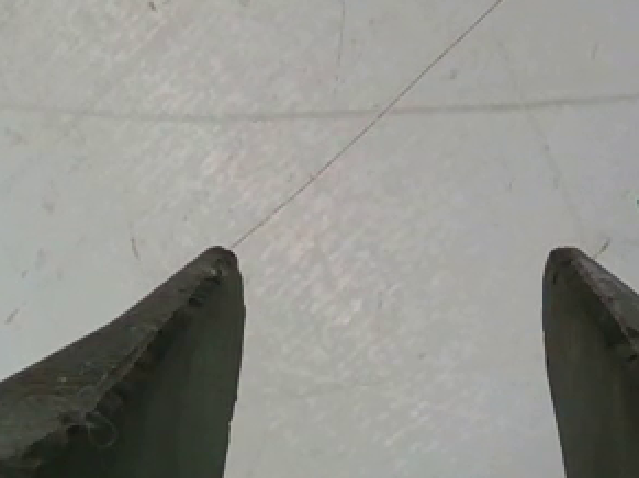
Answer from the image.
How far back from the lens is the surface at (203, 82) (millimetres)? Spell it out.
Two hundred eighty-eight millimetres.

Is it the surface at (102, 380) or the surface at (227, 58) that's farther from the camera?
The surface at (227, 58).

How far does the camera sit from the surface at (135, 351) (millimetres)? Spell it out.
One hundred three millimetres.

